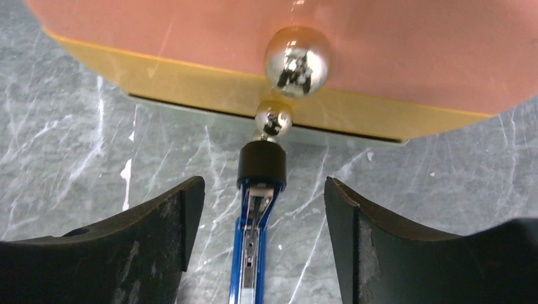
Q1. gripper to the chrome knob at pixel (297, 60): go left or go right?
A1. right

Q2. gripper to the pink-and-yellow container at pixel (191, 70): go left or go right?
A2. left

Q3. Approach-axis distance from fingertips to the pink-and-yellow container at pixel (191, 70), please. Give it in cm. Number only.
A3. 3

